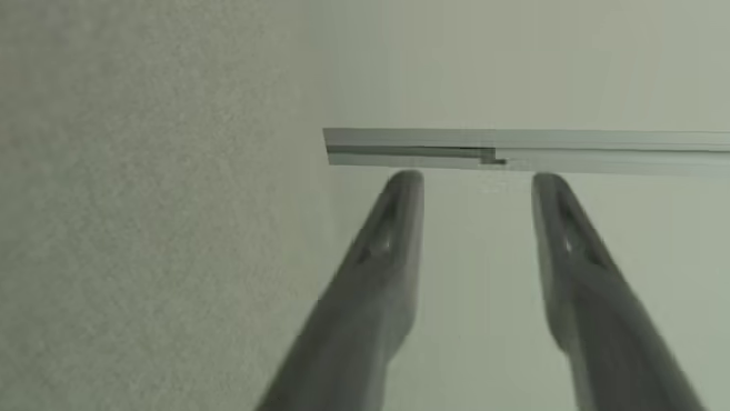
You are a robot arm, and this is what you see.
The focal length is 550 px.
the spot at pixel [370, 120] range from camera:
744 millimeters
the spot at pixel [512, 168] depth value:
735 millimeters
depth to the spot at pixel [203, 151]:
248 millimeters
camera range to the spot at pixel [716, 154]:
647 millimeters
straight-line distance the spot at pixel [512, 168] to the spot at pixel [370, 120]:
206 millimeters
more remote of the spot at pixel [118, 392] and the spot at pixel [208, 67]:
The spot at pixel [208, 67]
